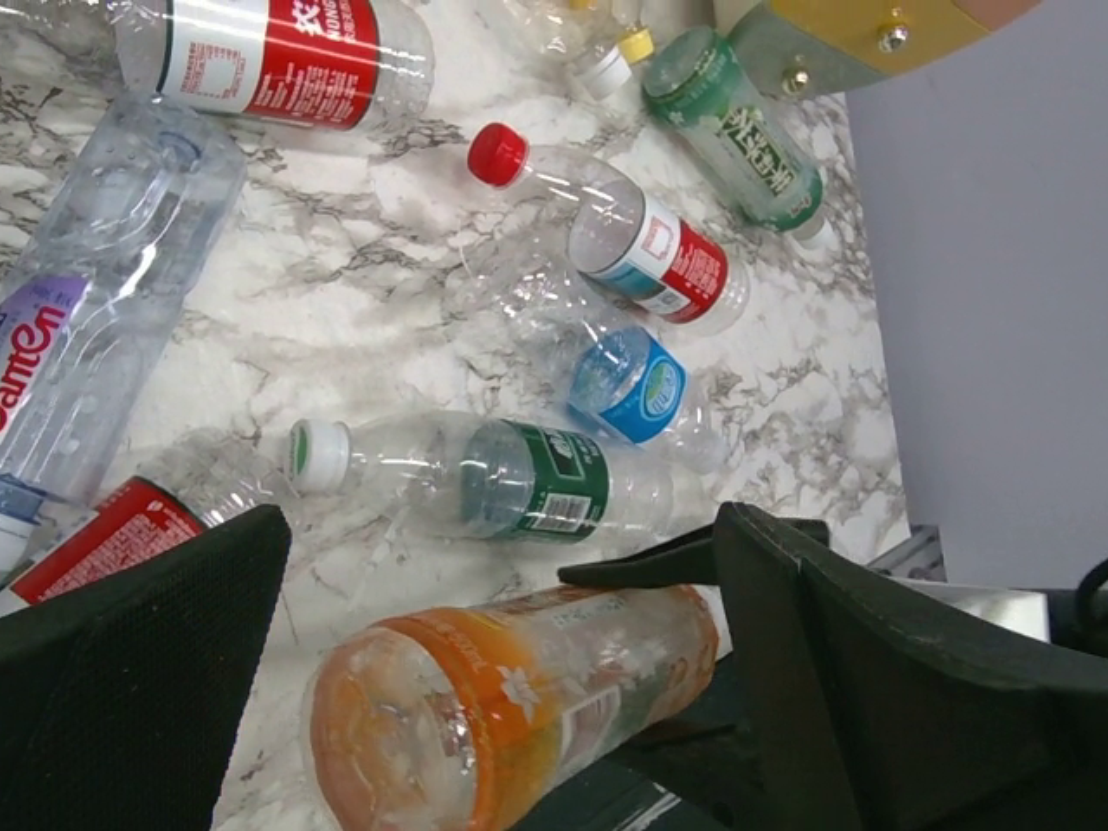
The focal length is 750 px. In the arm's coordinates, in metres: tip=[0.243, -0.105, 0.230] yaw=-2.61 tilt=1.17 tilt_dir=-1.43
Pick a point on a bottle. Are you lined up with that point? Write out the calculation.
Bottle: at (25, 419)
Going straight down, the gripper lands at: (159, 526)
Error right in the picture ≈ -0.057 m
Error up in the picture ≈ 0.035 m
Picture right, in the arm's axes = (cos(yaw), sin(yaw)) = (cos(-2.61), sin(-2.61)) = (-0.862, -0.507)
Picture up, in the arm's axes = (-sin(yaw), cos(yaw)) = (0.507, -0.862)
Move = error right × picture right + error up × picture up = -0.057 × (-0.862, -0.507) + 0.035 × (0.507, -0.862) = (0.067, -0.001) m
Target = tip + move = (0.243, -0.105) + (0.067, -0.001) = (0.310, -0.106) m
Distance to move = √(0.067² + (-0.001)²) = 0.067 m
Lined up (within 0.02 m)? 0.067 ≥ 0.02, so no
